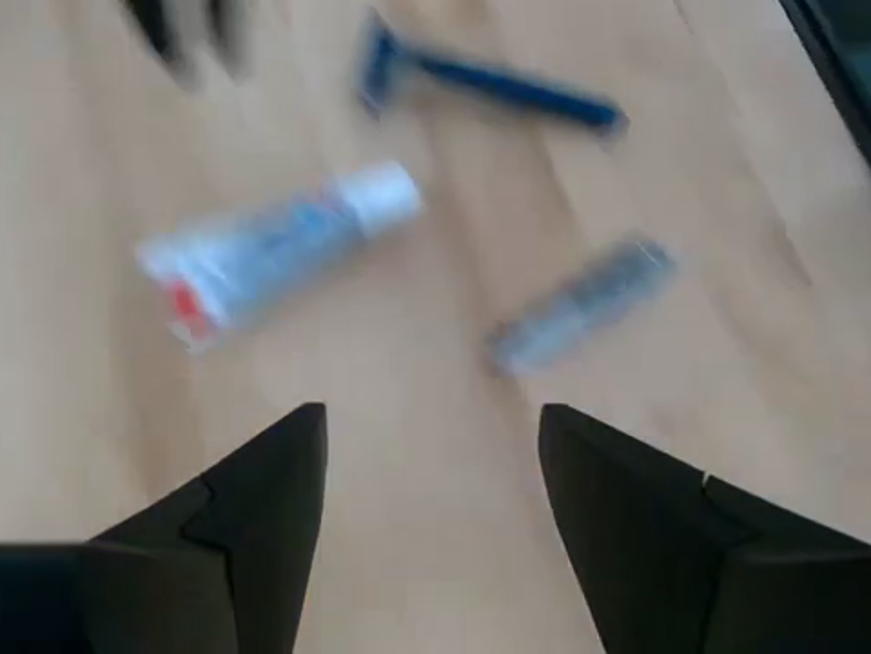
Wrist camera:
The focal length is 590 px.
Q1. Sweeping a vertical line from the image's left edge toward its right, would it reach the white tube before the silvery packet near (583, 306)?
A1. yes

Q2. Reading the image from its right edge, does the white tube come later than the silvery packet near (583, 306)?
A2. yes

